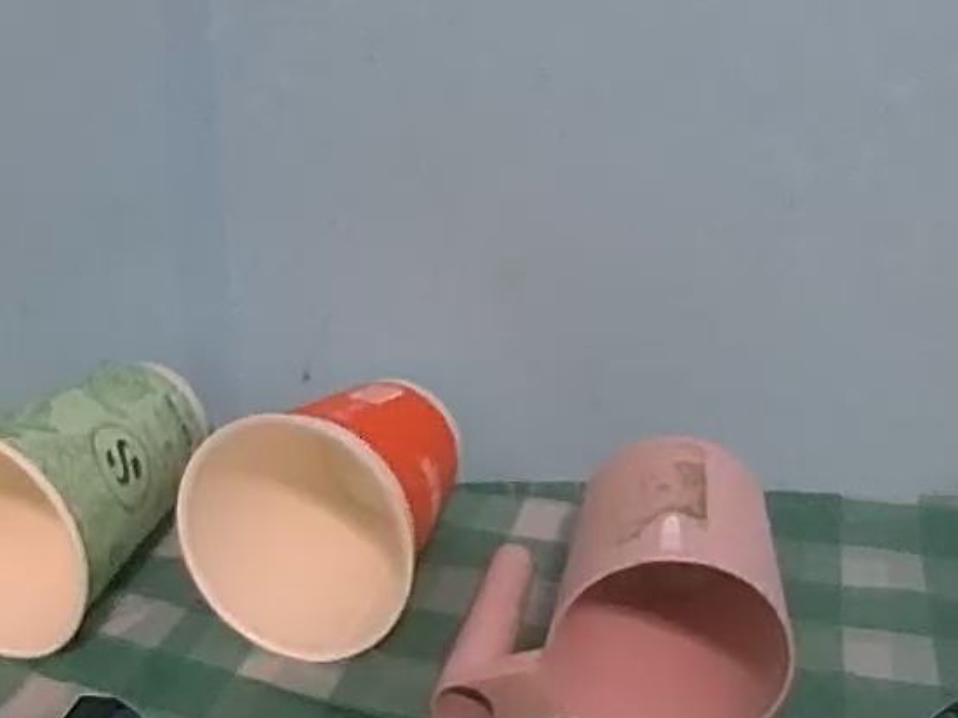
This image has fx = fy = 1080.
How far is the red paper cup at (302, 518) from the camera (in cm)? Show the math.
Actual size ≈ 9.7 cm
Opposite edges: (253, 642), (356, 387)
Apparent size = √((356 - 253)² + (642 - 387)²) = 275 px
Depth = focal length × actual size / apparent size = 1080 × 9.7 / 275 = 38.1 cm
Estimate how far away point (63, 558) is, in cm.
38.6
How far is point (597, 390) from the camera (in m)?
0.454
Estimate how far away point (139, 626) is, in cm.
36.9
